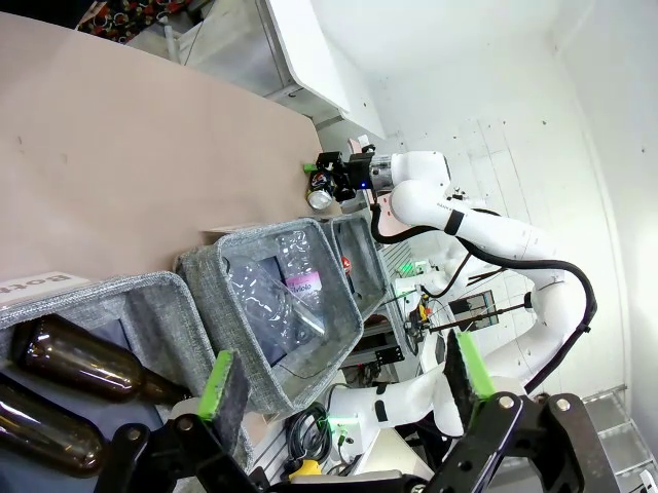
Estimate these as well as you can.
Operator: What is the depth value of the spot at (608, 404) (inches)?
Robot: The spot at (608, 404) sits about 122 inches away.
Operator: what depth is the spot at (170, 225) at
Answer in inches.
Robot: Depth: 18 inches.
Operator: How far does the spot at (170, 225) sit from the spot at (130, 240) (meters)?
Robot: About 0.07 meters.
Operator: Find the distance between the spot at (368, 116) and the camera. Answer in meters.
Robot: About 2.42 meters from the camera.
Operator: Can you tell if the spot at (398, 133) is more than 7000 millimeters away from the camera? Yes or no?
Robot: No
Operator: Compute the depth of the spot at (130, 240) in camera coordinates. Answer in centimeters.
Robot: I'd say 38 centimeters.
